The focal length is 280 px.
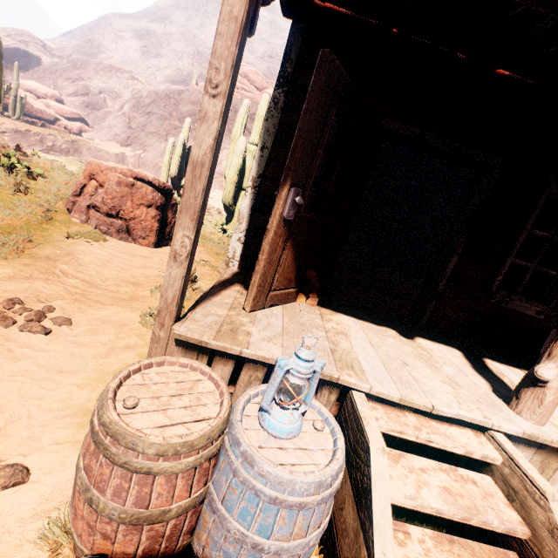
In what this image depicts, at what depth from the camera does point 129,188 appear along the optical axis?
593 cm

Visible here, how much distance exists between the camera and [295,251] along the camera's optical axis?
2.83 metres

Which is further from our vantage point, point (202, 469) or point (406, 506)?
point (406, 506)

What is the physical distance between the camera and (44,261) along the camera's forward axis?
14.0ft

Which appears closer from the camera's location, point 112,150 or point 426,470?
point 426,470

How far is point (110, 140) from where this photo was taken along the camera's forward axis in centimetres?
3488

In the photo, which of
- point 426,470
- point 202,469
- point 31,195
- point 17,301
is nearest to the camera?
point 202,469

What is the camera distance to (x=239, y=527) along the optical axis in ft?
3.97

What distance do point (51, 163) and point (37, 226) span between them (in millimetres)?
5514

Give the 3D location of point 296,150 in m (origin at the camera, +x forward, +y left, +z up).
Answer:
(2.25, -0.14, 1.04)

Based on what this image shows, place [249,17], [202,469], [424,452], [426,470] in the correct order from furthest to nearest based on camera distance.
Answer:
[424,452]
[426,470]
[249,17]
[202,469]

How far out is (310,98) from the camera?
216cm

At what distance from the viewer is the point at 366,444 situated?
5.46 feet

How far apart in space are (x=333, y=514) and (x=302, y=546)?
0.68 metres

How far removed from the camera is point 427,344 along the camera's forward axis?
3.33 meters

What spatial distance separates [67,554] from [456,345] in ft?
13.4

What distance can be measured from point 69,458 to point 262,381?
1.37 meters

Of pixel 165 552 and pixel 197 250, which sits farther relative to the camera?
pixel 197 250

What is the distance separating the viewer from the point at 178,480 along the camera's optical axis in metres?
1.19

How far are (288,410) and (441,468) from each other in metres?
1.42

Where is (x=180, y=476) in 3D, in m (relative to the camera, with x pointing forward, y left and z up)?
(1.19, 0.42, -0.84)

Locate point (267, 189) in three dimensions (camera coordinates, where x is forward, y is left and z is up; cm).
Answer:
(359, 15, 115)

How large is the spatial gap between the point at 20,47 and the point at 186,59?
3055 cm
